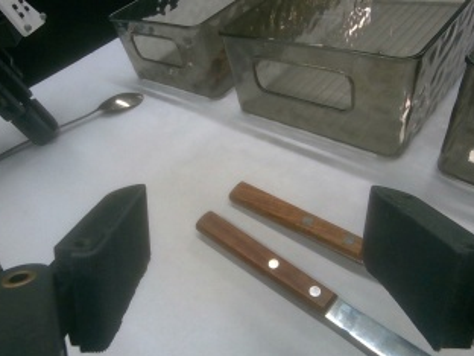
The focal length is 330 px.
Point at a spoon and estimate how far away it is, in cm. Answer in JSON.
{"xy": [126, 101], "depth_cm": 37.9}
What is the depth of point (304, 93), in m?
0.31
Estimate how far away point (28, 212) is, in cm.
28.8
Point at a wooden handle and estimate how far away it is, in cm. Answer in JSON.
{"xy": [222, 232], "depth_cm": 21.1}
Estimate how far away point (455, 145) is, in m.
0.19
